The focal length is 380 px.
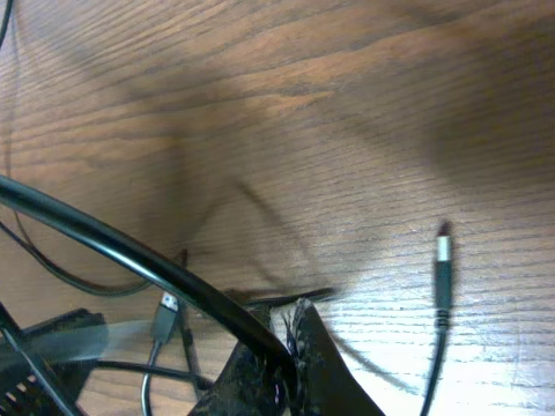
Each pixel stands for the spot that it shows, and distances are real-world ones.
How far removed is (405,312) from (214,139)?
0.154 meters

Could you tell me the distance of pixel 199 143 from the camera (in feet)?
0.823

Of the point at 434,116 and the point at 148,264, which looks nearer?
the point at 148,264

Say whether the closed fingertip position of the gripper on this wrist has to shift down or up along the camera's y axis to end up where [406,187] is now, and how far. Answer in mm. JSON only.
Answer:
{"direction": "up", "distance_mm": 45}

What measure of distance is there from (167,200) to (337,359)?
0.218 meters

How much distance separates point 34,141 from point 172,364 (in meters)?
0.236

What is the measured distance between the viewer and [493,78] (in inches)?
6.85

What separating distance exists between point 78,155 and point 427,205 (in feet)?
0.888

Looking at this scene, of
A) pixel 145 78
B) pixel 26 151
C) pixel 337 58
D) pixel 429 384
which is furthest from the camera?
pixel 26 151

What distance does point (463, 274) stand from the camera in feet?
0.588

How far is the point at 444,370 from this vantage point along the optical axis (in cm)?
18.2

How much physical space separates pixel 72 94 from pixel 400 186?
0.909 feet

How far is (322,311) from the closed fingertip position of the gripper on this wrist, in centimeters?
12.1

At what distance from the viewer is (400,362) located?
19.2 centimetres

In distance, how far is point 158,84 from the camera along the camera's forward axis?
0.268 metres

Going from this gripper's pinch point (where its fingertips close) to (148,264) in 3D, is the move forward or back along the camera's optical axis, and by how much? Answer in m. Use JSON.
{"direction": "back", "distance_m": 0.021}

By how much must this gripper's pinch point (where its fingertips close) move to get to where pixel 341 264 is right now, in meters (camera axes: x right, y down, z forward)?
(0.036, -0.004, 0.111)

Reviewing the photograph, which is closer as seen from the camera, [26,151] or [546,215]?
[546,215]

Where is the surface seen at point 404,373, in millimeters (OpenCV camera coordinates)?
(65, 85, 191)

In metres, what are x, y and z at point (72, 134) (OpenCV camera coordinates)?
(-0.171, -0.061, 0.310)

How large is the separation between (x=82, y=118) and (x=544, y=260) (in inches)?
12.82

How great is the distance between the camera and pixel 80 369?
19.2 centimetres

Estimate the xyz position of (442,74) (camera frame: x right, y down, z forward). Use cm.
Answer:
(8.1, -6.6, 18.4)

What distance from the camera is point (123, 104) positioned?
284mm

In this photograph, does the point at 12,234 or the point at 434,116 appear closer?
the point at 434,116

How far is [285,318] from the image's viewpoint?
8.62 inches

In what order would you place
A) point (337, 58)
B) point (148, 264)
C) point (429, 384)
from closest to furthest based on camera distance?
1. point (148, 264)
2. point (429, 384)
3. point (337, 58)
